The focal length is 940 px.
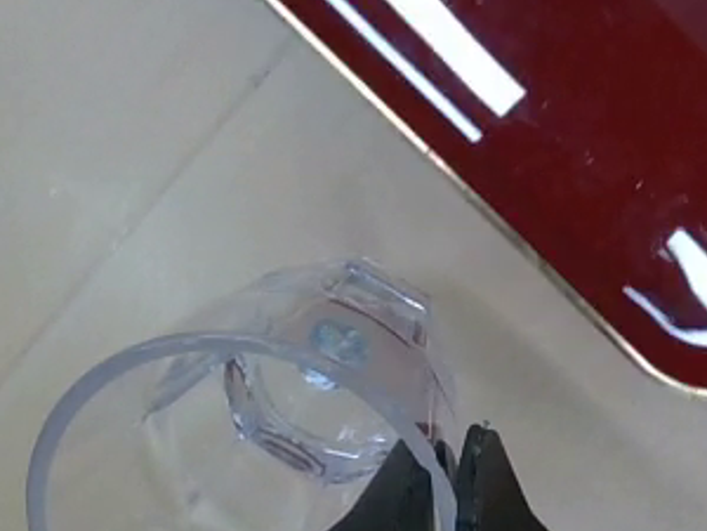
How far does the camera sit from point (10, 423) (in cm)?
28.8

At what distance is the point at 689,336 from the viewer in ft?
0.77

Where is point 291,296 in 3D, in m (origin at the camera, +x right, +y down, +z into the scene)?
(-0.016, 0.009, 0.258)

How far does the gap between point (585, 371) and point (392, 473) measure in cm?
14.0

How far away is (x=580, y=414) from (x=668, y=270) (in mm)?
46

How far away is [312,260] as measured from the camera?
0.857ft

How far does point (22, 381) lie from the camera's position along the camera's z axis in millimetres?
286

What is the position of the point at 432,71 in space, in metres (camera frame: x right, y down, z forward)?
(0.021, -0.050, 0.246)

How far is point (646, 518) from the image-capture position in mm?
245

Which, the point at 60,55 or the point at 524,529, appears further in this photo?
the point at 60,55

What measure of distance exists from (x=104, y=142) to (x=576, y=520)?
0.17 m

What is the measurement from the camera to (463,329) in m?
0.25

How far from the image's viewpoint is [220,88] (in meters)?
0.26

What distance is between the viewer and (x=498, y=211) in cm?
24.4

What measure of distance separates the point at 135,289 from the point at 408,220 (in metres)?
0.08

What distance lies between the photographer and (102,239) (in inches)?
10.86

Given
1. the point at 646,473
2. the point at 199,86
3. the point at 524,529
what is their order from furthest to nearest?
the point at 199,86
the point at 646,473
the point at 524,529

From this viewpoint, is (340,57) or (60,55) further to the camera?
(60,55)

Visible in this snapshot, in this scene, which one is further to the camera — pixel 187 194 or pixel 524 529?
pixel 187 194

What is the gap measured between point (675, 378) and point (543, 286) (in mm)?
43

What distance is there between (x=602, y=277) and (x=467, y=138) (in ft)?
0.17

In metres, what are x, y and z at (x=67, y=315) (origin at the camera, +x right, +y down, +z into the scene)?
(-0.081, 0.015, 0.281)

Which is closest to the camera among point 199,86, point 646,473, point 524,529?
point 524,529
